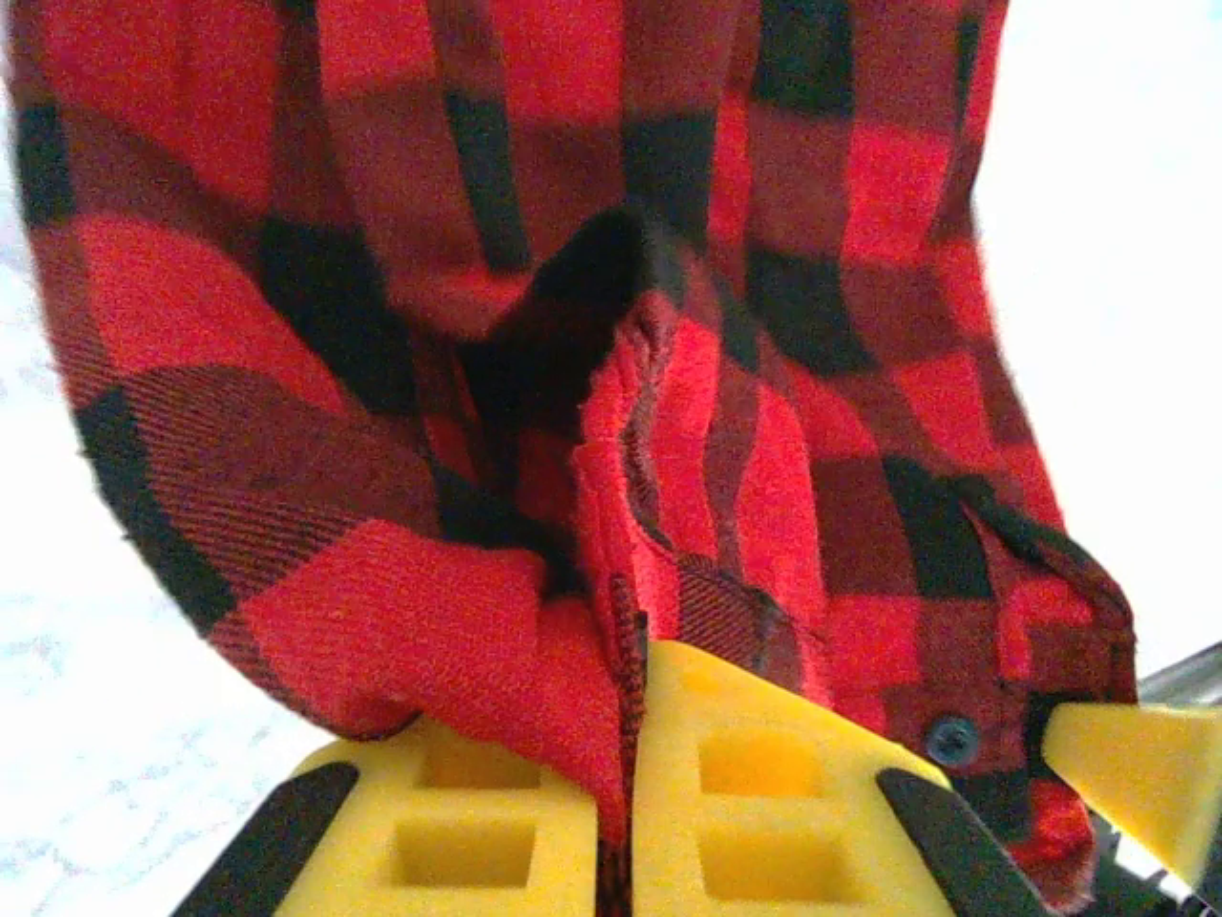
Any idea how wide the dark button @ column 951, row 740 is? The estimated width of the dark button @ column 951, row 740 is 0.013m.
